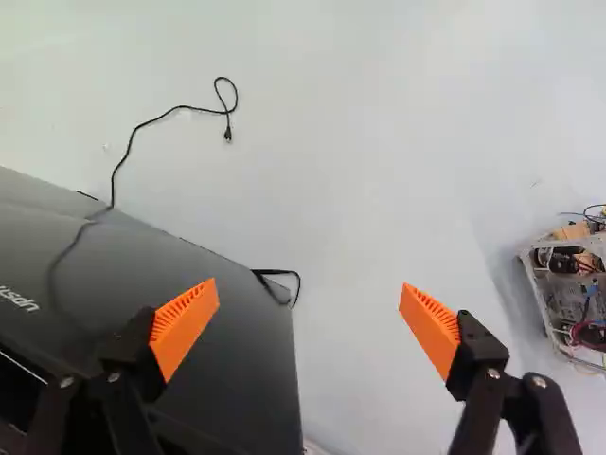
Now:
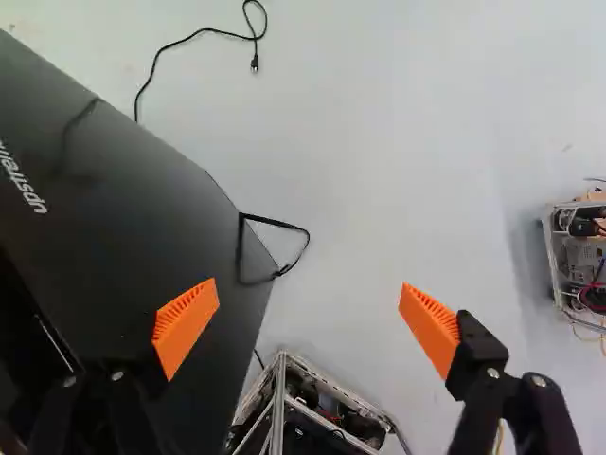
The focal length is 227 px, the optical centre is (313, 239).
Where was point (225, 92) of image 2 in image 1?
[201, 162]
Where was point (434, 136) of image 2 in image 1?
[404, 186]
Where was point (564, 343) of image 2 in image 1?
[566, 381]
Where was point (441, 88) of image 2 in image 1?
[406, 142]
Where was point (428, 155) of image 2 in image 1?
[401, 205]
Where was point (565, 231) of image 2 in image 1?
[546, 268]
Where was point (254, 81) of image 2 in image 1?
[229, 151]
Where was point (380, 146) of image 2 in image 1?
[353, 200]
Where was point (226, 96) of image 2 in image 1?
[202, 166]
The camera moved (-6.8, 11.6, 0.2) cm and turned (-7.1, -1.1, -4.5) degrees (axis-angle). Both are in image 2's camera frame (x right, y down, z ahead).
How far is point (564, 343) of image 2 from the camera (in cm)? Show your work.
Match in image 1: (566, 381)
Lens distortion: too large to triangulate
Depth ≈ 104.3 cm
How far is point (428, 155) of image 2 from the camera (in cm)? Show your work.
Match in image 1: (401, 205)
Lens distortion: small
Without the rotation = (401, 205) rotated by (7.1, 1.1, 4.5) degrees = (412, 183)
Disparity in y = 183 − 155 = 28 px
Pixels from centre = 183 − 239 = -56 px
Depth = (focal length × move down − pixels from centre × move ahead) / disparity = (227 × 11.6 − (-56) × 0.2) / 28 = (2633.2 − (-11.2)) / 28 = 2644.4 / 28 = 94.4 cm
